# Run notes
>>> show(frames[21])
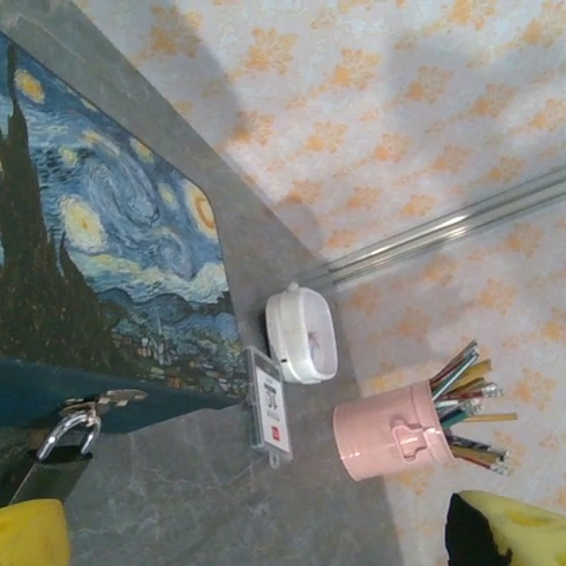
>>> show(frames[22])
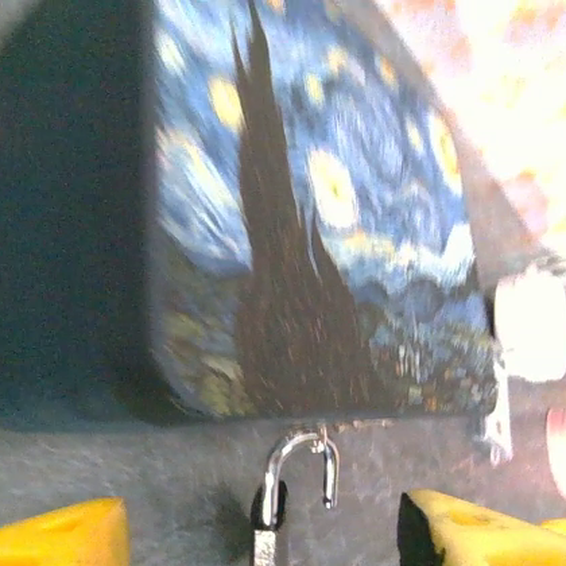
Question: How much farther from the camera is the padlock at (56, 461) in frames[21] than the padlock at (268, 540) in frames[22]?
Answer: 43mm

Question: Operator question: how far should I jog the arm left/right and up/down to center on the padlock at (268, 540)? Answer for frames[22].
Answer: right: 2mm / down: 60mm

